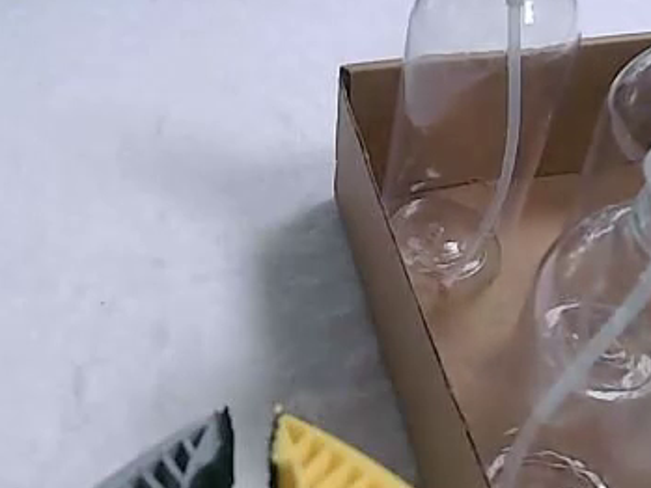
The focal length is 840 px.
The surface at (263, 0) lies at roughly 39.6cm from the camera.
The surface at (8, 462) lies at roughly 23.1cm from the camera.
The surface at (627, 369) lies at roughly 16.4cm from the camera.
